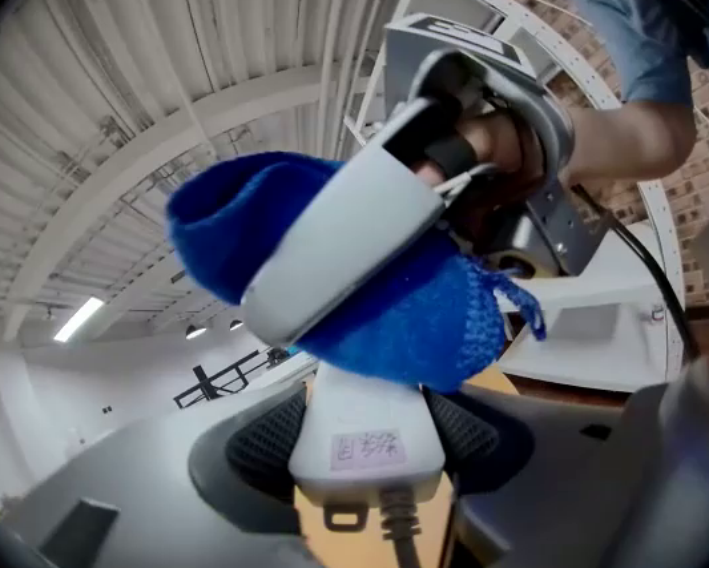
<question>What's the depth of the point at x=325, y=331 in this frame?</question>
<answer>7.9 cm</answer>
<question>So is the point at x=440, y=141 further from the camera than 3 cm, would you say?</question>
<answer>yes</answer>
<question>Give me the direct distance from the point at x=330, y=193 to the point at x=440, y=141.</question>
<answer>4.8 cm</answer>
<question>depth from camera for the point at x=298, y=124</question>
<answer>184.4 cm</answer>
